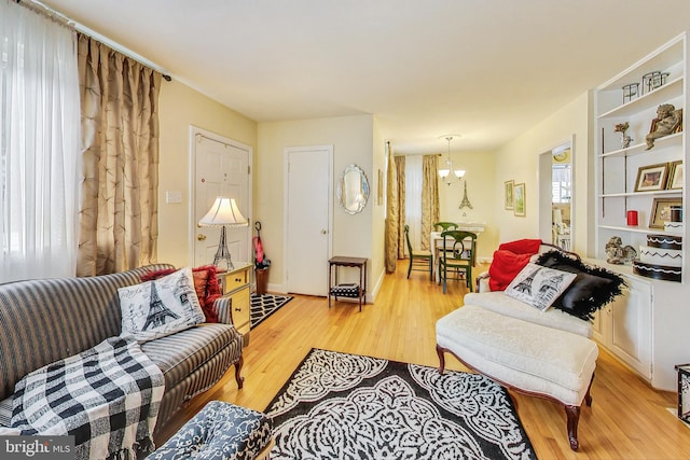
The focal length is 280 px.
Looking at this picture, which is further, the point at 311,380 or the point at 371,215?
the point at 371,215

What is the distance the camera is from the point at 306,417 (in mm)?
1702

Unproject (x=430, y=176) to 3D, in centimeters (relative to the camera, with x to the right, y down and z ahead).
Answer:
(200, -126, 657)

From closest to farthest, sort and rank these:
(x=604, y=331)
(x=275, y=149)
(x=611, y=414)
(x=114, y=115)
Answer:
(x=611, y=414) → (x=114, y=115) → (x=604, y=331) → (x=275, y=149)

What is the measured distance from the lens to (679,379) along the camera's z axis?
5.73 ft

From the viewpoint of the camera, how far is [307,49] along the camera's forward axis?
220 centimetres

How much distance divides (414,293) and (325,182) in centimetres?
211

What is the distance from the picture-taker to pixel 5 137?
1.64 meters

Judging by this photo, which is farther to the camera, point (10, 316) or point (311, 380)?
point (311, 380)

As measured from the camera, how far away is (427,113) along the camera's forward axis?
371 cm

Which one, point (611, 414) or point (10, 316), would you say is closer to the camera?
point (10, 316)

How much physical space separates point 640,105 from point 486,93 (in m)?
1.27

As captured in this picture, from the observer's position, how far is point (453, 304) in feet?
12.3

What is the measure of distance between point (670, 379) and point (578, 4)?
2.57 metres

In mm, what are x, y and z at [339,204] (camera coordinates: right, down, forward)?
(-83, -360, 3914)

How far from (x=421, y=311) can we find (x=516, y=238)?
2.78 metres

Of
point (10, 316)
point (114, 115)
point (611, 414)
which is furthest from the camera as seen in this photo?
point (114, 115)

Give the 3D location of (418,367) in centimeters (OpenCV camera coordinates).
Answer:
(59, 110, 225)

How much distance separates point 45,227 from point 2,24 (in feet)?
3.88

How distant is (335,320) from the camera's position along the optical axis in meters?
3.22

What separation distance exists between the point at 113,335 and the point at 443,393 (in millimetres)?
2167

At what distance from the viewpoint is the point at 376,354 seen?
2.47m

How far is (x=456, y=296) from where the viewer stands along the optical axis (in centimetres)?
404
